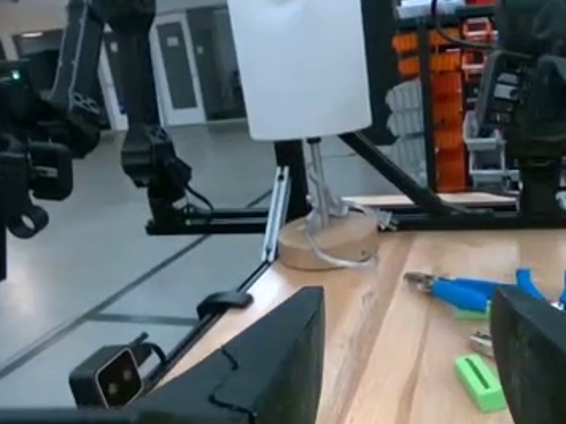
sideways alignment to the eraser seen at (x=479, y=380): 8.5 cm right
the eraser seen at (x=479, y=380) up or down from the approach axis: down
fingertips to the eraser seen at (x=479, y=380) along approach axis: 23.6 cm
